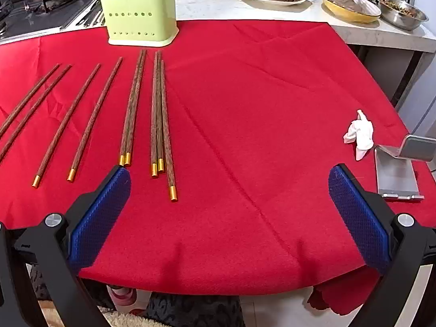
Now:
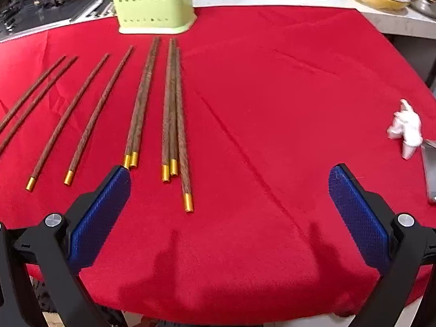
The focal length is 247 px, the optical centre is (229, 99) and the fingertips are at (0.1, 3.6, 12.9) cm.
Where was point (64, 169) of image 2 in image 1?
[66, 169]
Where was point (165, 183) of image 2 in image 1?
[154, 177]
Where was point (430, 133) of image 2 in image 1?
[382, 138]
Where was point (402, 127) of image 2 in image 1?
[355, 133]
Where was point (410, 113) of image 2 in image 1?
[364, 122]
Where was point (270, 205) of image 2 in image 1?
[241, 197]
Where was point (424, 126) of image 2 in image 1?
[376, 133]
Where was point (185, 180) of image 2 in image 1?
[170, 175]
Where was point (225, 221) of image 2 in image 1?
[203, 209]
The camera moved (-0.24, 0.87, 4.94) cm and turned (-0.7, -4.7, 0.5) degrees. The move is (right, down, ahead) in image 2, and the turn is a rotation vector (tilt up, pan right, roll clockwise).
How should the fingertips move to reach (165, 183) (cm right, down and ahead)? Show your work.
Match in image 1: (154, 177)
Lens distortion: too large to triangulate
Depth by eye ~ 20.5 cm
Right of the camera ~ -5.6 cm
Down from the camera ~ 7.5 cm
Offset = (right, down, depth) - fingertips = (-5.6, 7.5, 20.5) - (0.1, 3.6, 12.9) = (-5.7, 3.9, 7.6) cm
Between the fingers? no
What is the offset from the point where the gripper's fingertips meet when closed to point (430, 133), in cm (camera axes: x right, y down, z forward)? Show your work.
Match in image 1: (382, 138)
Lens distortion: too large to triangulate
Depth by eye ~ 22.5 cm
Right of the camera ~ 24.6 cm
Down from the camera ~ 4.1 cm
Offset = (right, down, depth) - fingertips = (24.6, 4.1, 22.5) - (0.1, 3.6, 12.9) = (24.5, 0.5, 9.6) cm
Between the fingers? no
